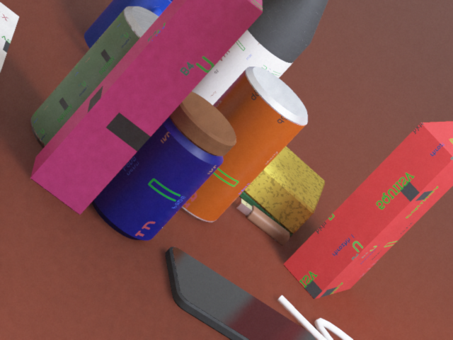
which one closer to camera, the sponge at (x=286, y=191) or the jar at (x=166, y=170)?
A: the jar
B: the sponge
A
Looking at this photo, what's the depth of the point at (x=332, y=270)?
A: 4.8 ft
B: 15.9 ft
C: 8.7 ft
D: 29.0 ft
A
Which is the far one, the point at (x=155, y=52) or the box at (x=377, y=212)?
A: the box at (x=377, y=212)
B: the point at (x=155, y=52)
A
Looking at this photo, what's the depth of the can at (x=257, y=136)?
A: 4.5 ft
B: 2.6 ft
A
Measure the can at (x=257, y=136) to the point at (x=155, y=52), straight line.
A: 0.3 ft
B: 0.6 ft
B
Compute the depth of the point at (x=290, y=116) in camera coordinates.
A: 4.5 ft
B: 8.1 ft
A
